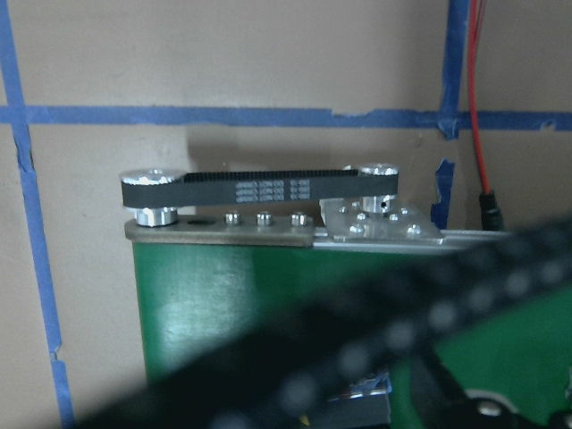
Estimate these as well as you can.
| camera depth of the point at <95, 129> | 9.2 in |
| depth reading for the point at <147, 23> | 8.5 in |
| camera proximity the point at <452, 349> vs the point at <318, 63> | the point at <452, 349> |
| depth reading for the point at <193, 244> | 6.9 in |
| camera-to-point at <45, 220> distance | 9.8 in |
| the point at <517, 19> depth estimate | 8.2 in |
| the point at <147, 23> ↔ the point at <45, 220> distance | 5.2 in |
